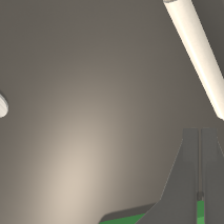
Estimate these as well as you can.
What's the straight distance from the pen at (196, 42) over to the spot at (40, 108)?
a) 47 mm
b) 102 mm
b
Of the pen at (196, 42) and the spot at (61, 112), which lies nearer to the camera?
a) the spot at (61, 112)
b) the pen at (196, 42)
b
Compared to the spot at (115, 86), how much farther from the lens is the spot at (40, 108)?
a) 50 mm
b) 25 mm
b
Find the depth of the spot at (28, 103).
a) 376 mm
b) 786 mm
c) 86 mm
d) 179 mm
d
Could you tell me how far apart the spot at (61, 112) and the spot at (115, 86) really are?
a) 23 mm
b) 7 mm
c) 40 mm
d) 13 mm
c
